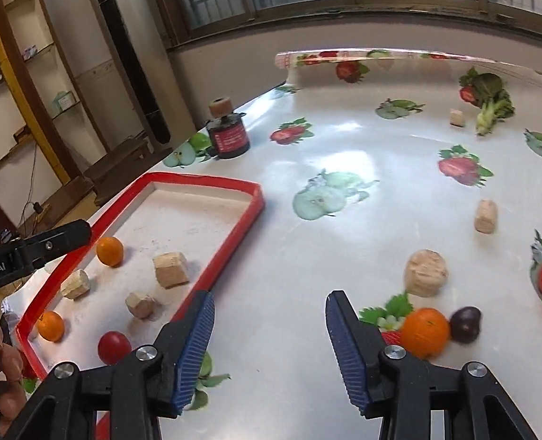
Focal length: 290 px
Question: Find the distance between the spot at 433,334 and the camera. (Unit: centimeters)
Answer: It's 15.6 cm away.

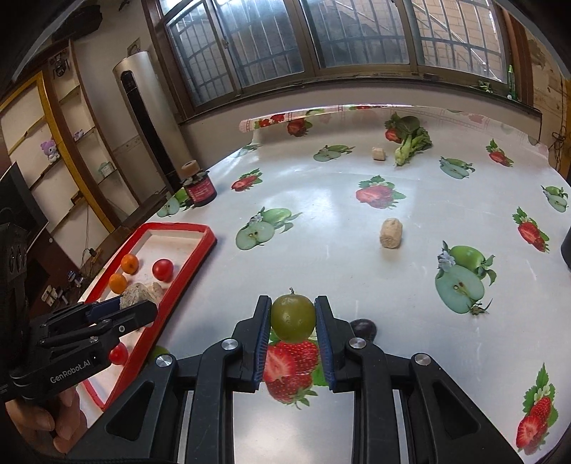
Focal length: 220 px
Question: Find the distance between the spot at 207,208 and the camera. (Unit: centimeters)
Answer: It's 40.7 cm away.

